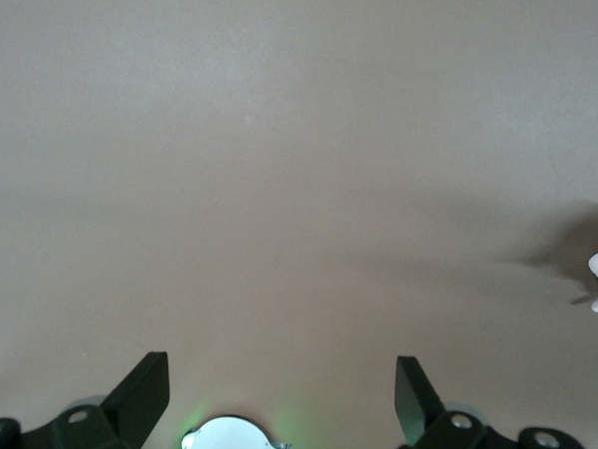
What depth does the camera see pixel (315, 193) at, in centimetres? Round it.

57 cm

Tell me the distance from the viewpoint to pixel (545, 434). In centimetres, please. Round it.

9 cm

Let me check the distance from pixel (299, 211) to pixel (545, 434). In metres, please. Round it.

0.49 m

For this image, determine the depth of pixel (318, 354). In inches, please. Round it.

25 in

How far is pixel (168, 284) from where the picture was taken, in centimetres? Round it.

63 cm

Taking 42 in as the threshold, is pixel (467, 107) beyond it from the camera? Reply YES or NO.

NO

